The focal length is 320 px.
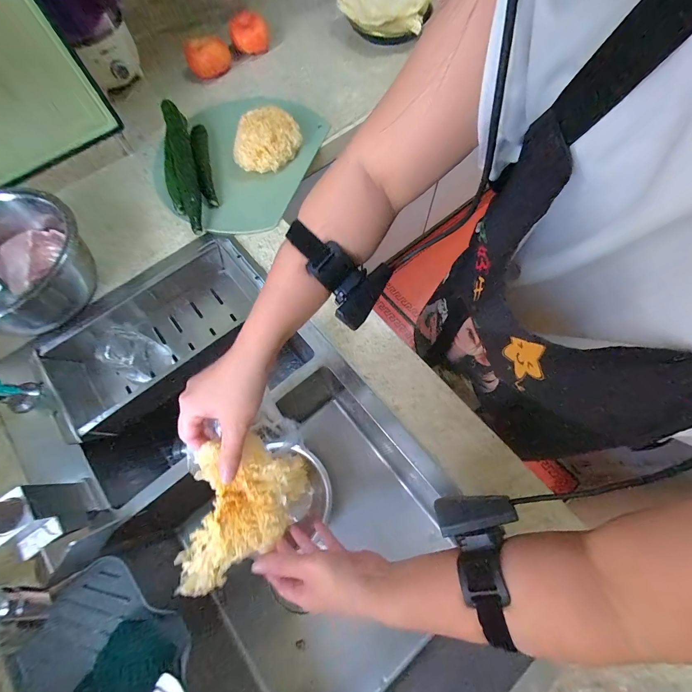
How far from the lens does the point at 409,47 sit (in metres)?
0.73

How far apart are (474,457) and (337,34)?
105.8 centimetres

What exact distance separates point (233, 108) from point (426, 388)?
0.69 metres

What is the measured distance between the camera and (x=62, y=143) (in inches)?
27.25

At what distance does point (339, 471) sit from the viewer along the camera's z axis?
593 mm

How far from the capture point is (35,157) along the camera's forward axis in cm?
71.5

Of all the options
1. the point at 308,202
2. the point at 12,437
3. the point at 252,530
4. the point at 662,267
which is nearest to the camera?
the point at 662,267

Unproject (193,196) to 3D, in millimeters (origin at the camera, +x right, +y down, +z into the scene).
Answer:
(-271, -266, 570)

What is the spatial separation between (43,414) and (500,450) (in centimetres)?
63.6

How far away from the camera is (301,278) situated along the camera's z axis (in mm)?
296

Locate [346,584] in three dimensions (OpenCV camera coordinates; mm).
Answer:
(0, 223, 303)

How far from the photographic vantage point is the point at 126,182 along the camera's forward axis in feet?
2.03

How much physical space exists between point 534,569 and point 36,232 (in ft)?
2.62

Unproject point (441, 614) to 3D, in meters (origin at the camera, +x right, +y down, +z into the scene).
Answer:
(0.079, 0.223, 0.268)

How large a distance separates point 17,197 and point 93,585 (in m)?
0.57

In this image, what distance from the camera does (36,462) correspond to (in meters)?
0.43

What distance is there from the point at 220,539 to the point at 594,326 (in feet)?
1.21

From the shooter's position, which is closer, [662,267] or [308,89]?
[662,267]

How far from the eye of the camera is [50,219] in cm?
53.2

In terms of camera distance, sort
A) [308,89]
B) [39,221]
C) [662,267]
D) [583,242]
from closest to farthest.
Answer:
[662,267] → [583,242] → [39,221] → [308,89]

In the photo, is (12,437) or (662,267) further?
(12,437)

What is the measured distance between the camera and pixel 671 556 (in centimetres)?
18.5

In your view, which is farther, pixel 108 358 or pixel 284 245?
pixel 108 358
